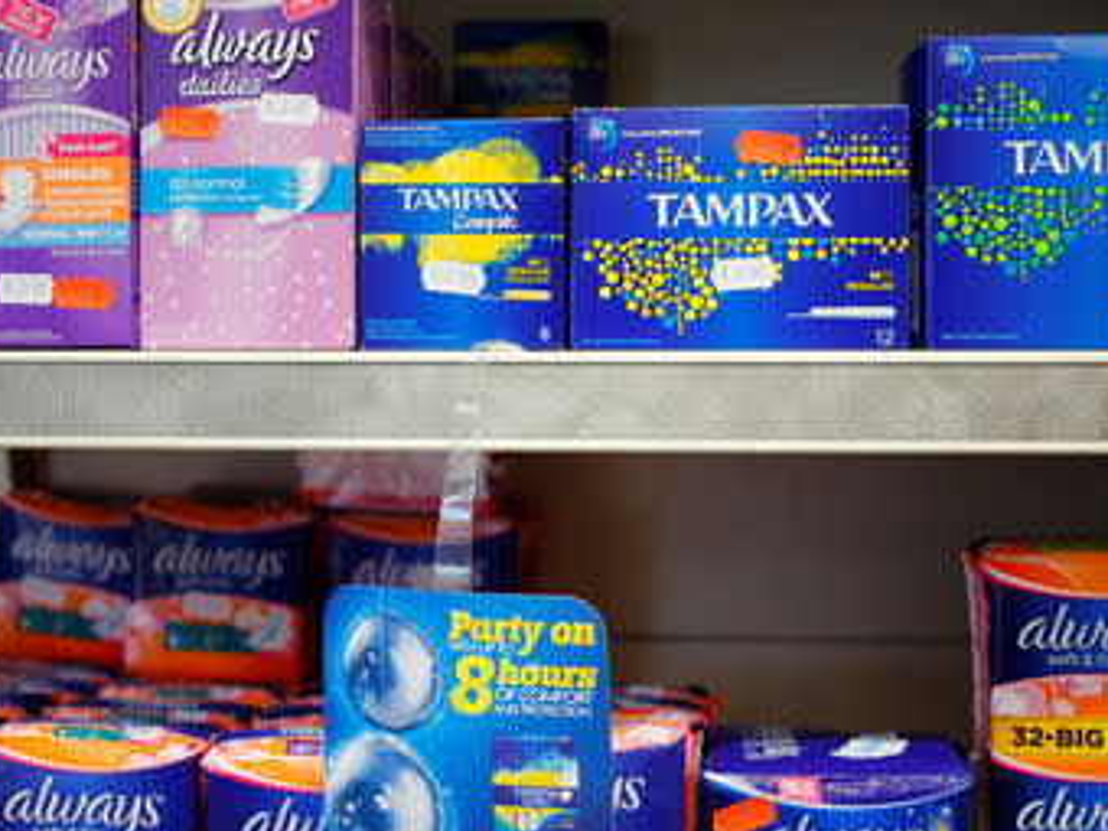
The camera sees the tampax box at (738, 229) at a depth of 90.4 centimetres.
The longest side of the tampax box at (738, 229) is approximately 13.9 centimetres.
